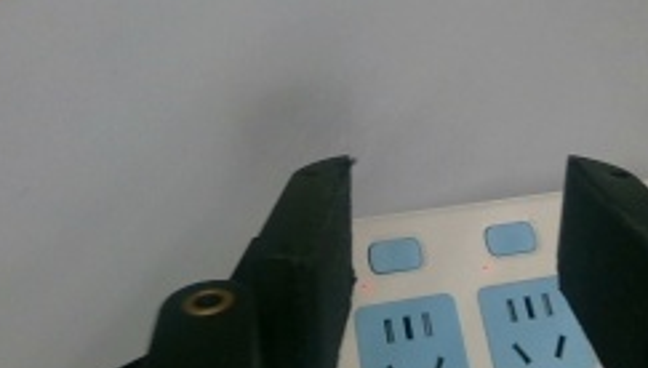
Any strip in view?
yes

